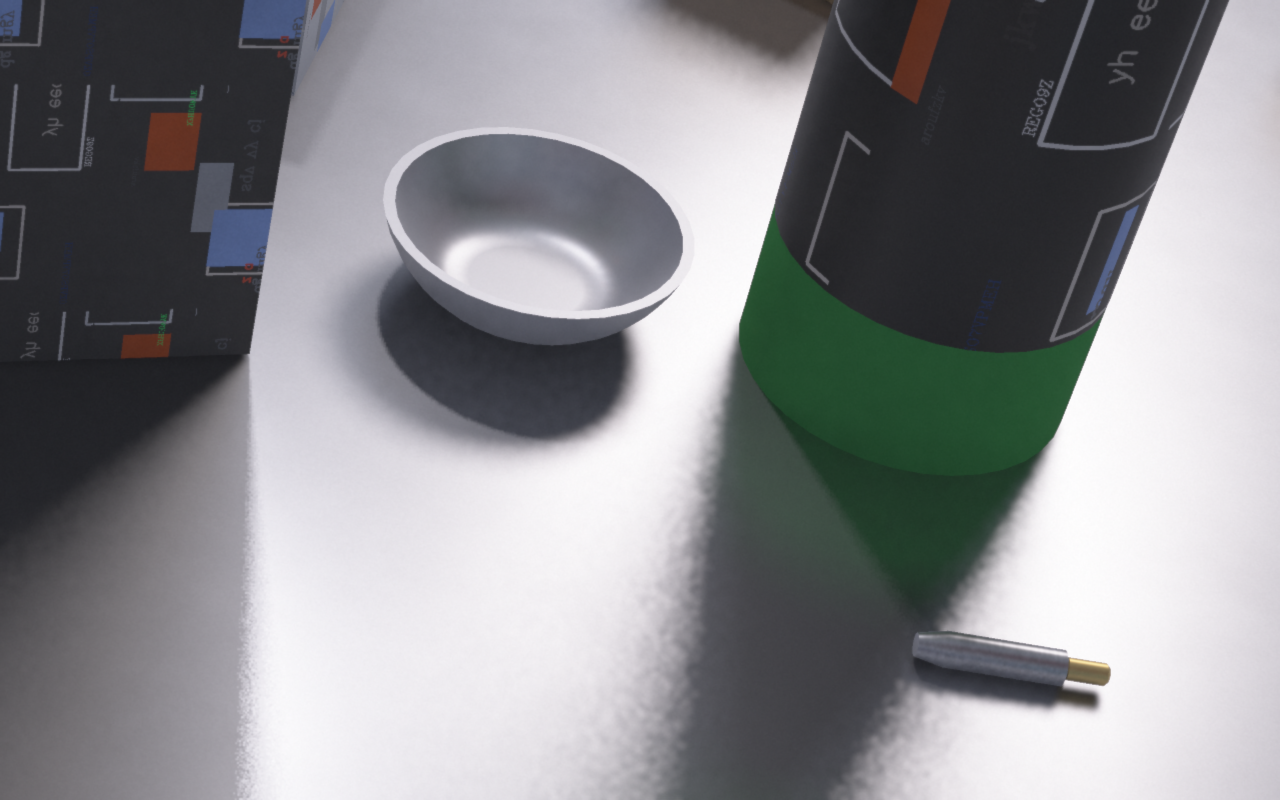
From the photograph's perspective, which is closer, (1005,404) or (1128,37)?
(1128,37)

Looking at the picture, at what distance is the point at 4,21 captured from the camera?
0.60 metres

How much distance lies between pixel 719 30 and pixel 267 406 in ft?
0.78

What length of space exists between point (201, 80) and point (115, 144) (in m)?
0.03

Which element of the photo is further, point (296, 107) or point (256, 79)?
point (296, 107)

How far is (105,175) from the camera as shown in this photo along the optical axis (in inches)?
25.12

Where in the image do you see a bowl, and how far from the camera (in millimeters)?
(536, 233), 742 millimeters

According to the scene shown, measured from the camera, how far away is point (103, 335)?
2.192ft

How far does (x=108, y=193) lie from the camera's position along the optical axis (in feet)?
2.10

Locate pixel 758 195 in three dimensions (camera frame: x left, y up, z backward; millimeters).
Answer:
(-33, 57, -787)

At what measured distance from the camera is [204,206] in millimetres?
652

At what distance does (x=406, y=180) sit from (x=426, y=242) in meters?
0.02

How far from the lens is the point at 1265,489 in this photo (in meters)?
0.73

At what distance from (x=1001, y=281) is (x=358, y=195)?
180 mm

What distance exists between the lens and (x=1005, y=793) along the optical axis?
2.051ft

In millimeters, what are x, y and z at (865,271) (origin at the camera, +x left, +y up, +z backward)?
(-54, 31, -677)

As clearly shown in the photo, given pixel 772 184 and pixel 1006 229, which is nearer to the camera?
pixel 1006 229

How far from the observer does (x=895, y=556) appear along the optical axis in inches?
26.75
